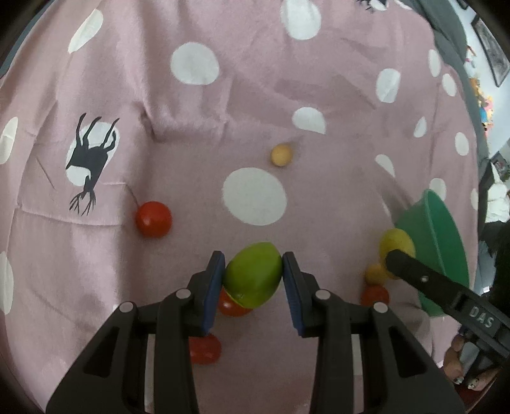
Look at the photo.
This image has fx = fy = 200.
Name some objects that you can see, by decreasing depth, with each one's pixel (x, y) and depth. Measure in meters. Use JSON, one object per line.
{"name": "small yellow ball", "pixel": [281, 155], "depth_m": 0.220}
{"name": "yellow lemon", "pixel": [375, 274], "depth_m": 0.172}
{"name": "red cherry tomato", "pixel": [372, 294], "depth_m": 0.158}
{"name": "yellow lemon", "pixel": [394, 238], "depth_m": 0.133}
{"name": "red cherry tomato", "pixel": [153, 219], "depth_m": 0.130}
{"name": "red cherry tomato", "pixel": [226, 306], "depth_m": 0.119}
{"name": "red cherry tomato", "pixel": [207, 350], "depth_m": 0.098}

